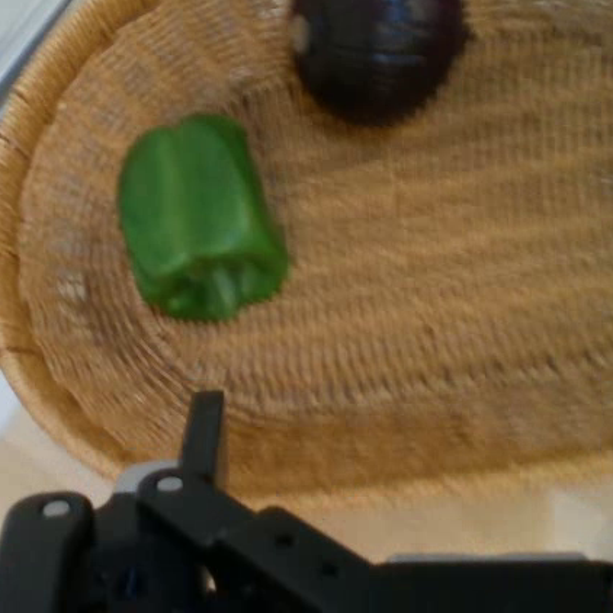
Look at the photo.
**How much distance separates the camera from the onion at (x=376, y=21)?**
35.0 cm.

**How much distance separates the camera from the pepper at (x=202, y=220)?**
35.4 cm.

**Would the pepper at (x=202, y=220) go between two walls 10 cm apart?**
Yes.

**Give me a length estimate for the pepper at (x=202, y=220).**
8.9 cm.

